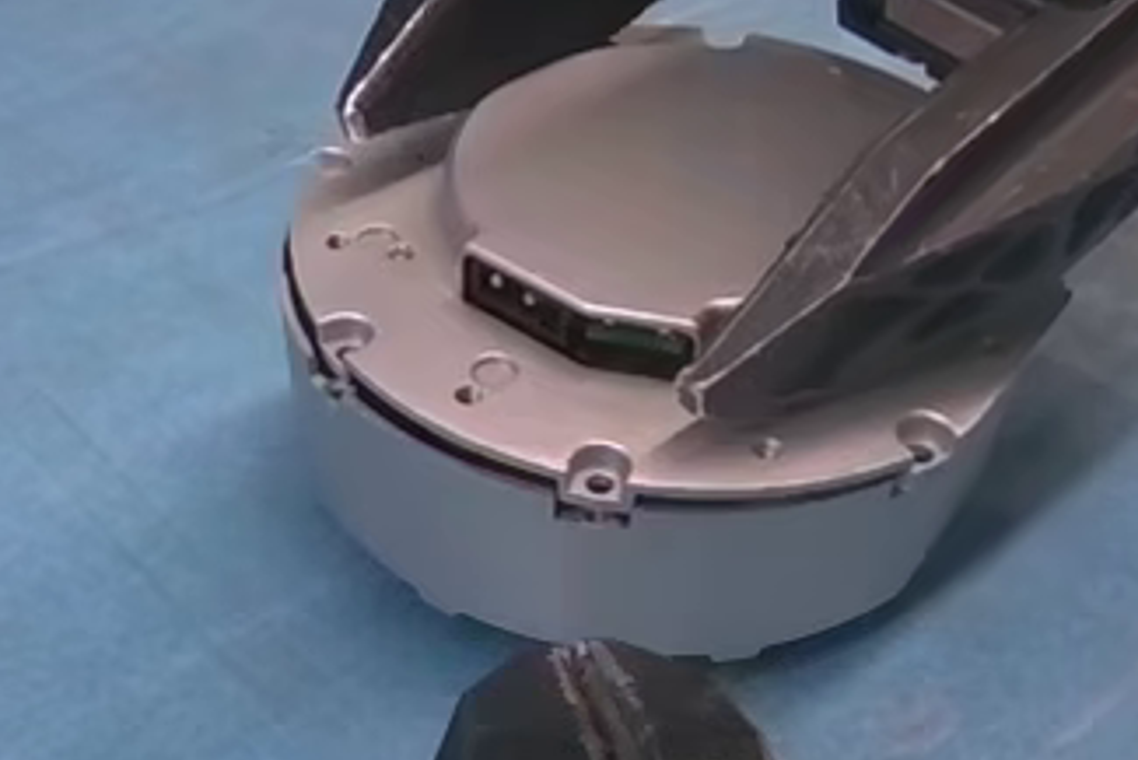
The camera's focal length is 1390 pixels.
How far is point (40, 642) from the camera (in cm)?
18.0
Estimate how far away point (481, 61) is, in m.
0.172
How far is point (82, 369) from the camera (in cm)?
22.2
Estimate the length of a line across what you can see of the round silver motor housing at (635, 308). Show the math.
Actual size ~ 7.7 cm
Edges: (544, 72), (766, 647)
Size in pixels = sqrt((766 - 544)**2 + (647 - 72)**2) = 616 px
